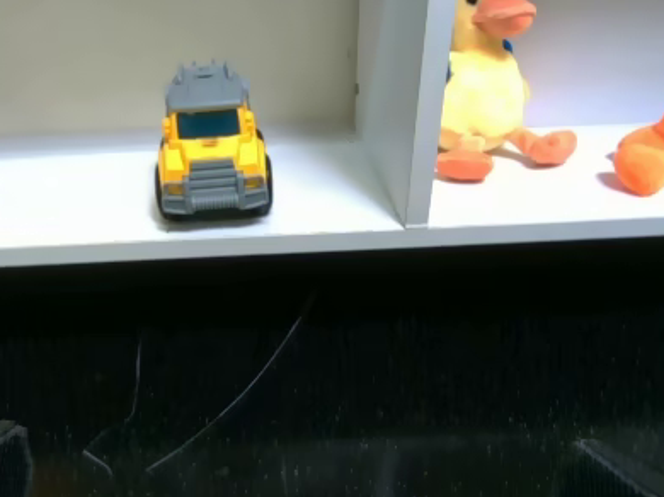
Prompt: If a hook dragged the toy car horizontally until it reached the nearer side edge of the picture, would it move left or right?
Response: Left.

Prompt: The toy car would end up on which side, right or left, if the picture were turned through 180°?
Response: Right.

